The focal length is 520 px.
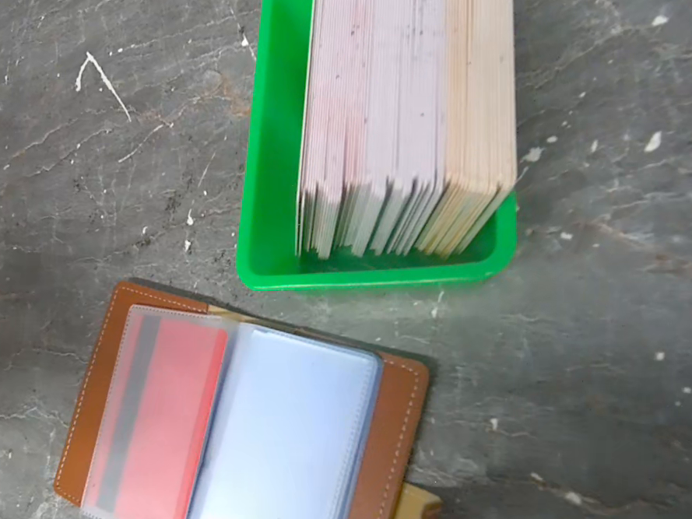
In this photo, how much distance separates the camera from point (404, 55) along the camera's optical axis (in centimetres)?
19.0

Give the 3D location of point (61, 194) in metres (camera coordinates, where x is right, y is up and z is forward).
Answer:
(-0.172, 0.036, 0.296)

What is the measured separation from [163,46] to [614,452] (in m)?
0.290

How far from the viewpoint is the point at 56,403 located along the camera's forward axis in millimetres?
249

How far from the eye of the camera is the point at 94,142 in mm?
301

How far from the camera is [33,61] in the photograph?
1.134ft

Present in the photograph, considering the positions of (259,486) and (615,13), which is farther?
(615,13)

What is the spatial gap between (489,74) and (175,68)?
7.51 inches

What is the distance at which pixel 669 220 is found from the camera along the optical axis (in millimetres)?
201

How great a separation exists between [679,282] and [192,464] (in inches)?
7.33

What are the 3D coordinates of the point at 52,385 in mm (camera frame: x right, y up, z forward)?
(-159, -63, 253)

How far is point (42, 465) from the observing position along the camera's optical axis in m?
0.239

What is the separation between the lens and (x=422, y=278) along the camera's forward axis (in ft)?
0.577

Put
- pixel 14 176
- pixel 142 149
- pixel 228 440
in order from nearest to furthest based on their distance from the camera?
pixel 228 440
pixel 142 149
pixel 14 176

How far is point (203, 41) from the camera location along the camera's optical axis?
0.299m

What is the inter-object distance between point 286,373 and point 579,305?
10.9 cm

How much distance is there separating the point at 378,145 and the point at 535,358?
89 mm

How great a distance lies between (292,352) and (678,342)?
131mm

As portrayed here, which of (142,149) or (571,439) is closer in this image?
(571,439)

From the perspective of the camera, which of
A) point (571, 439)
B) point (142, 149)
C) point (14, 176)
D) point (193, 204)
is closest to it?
point (571, 439)

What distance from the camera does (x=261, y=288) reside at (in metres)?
0.192

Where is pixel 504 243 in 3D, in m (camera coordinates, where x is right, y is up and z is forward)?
(0.046, 0.003, 0.172)
